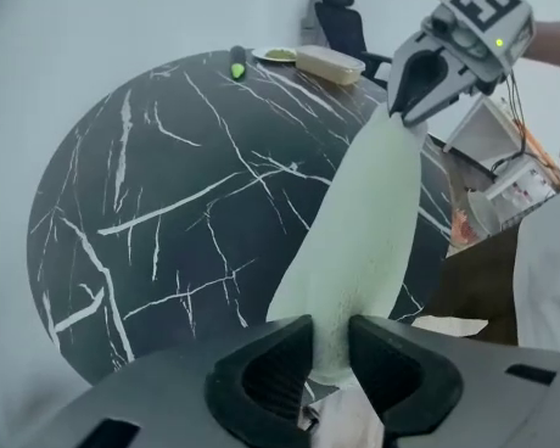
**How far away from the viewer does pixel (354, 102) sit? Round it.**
Approx. 31 centimeters

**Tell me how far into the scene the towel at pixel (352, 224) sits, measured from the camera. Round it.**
Approx. 12 centimeters

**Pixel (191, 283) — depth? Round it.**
Approx. 16 centimeters

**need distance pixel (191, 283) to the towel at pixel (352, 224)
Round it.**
Approx. 14 centimeters

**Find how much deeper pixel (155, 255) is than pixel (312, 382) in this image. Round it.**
Approx. 5 centimeters

